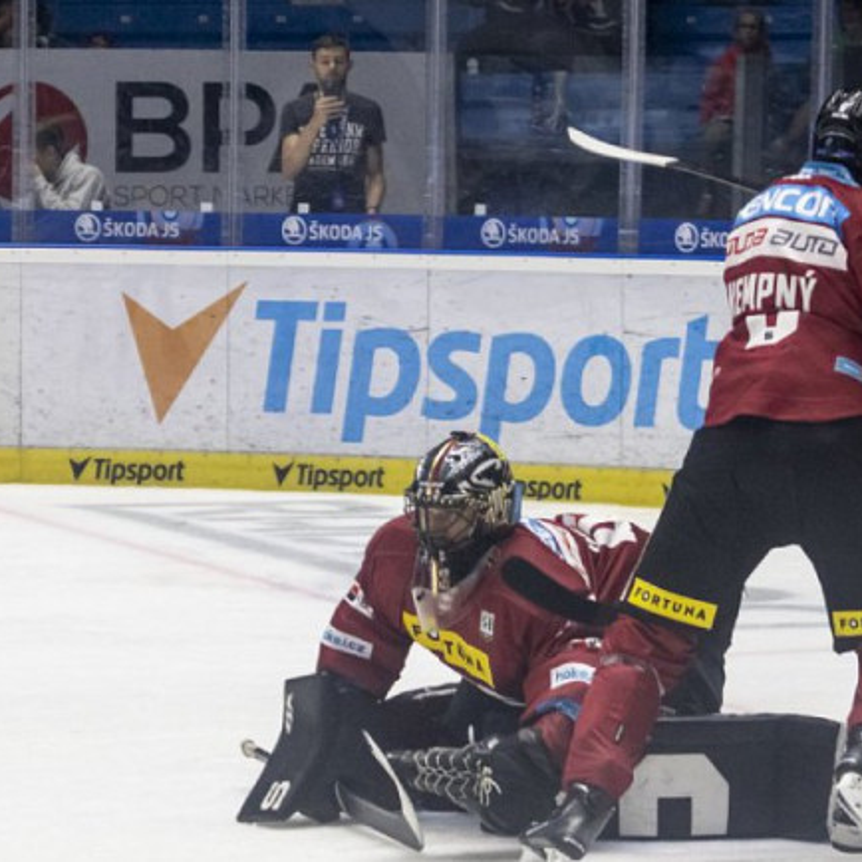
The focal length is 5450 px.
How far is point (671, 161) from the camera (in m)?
10.461
